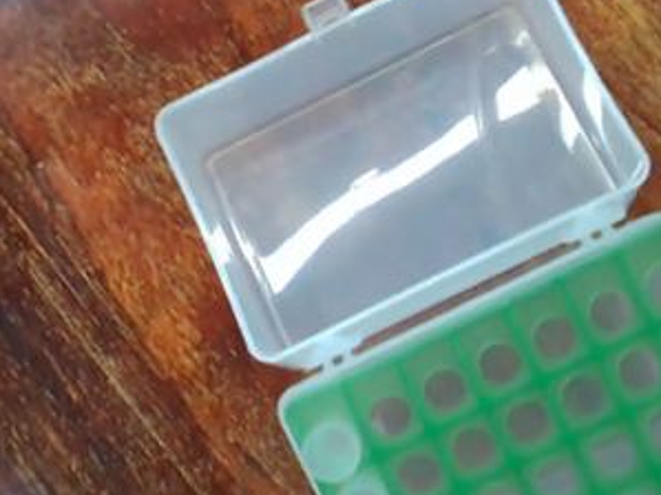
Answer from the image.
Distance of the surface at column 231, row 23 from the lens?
The range from the camera to the surface at column 231, row 23 is 416 millimeters.

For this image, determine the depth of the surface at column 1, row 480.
In this image, the depth of the surface at column 1, row 480 is roughly 421 millimeters.

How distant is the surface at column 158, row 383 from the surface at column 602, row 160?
The distance of the surface at column 602, row 160 from the surface at column 158, row 383 is about 200 millimeters.

